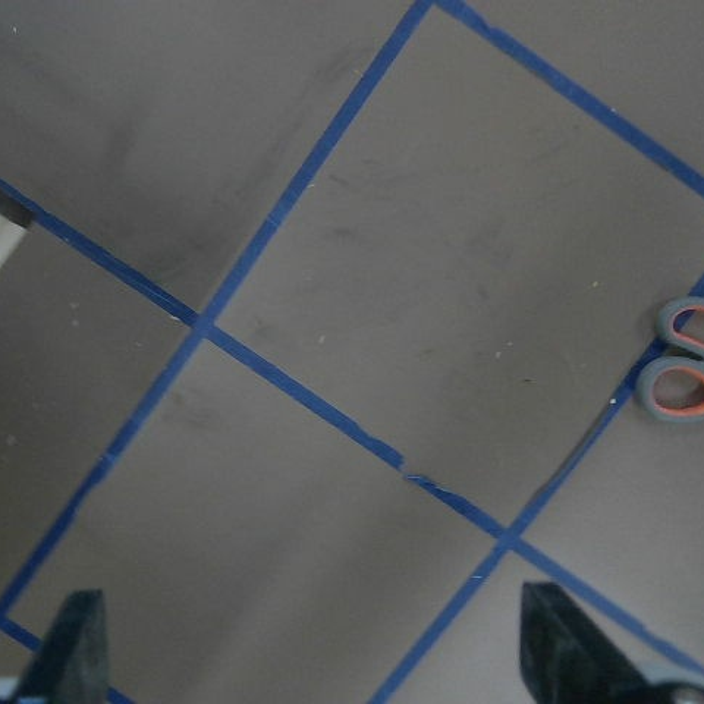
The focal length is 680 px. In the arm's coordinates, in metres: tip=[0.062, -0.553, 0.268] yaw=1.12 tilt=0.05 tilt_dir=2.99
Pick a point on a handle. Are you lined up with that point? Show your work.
Handle: pixel (703, 374)
Spot straight below the gripper: (287, 420)
Gap right in the picture ~ 0.251 m
Gap up in the picture ~ 0.024 m
Picture right, in the arm's axes = (cos(yaw), sin(yaw)) = (cos(1.12), sin(1.12)) = (0.436, 0.900)
Picture up, in the arm's axes = (-sin(yaw), cos(yaw)) = (-0.900, 0.436)
Move = gap right * picture right + gap up * picture up = 0.251 * (0.436, 0.900) + 0.024 * (-0.900, 0.436) = (0.088, 0.236) m
Target = tip + move = (0.062, -0.553) + (0.088, 0.236) = (0.150, -0.317) m
Length of the move = sqrt(0.088**2 + 0.236**2) = 0.252 m
Lined up (within 0.02 m)? 0.252 >= 0.02, so no
